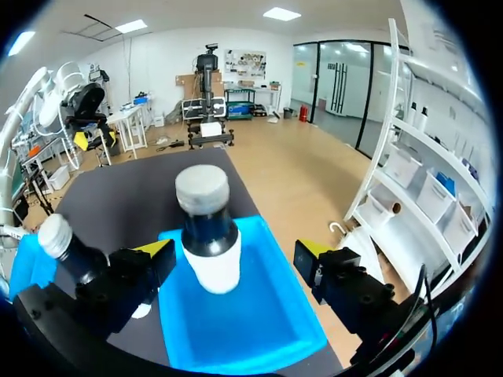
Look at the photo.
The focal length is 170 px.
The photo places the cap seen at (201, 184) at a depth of 115 mm.
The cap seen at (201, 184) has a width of 38 mm.
